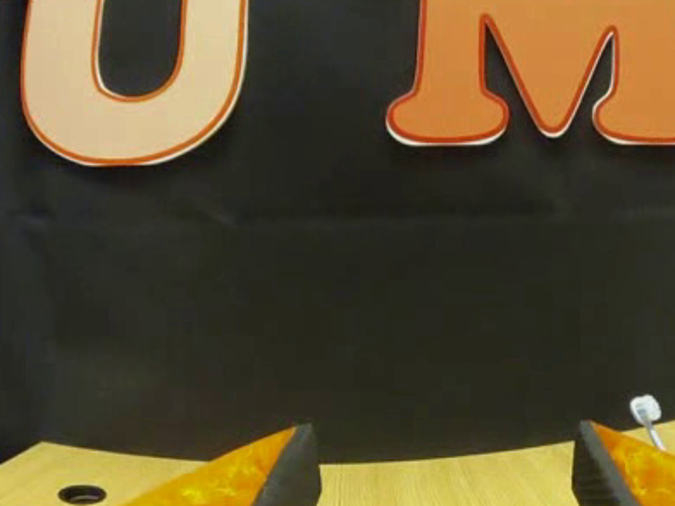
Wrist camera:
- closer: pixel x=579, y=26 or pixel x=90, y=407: pixel x=579, y=26
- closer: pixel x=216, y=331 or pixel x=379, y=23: pixel x=379, y=23
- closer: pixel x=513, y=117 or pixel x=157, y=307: pixel x=513, y=117
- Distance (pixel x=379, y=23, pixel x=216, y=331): 41.5 cm
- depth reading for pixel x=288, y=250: 57.8 cm
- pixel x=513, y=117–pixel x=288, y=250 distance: 28.3 cm
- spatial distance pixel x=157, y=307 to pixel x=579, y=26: 58.3 cm
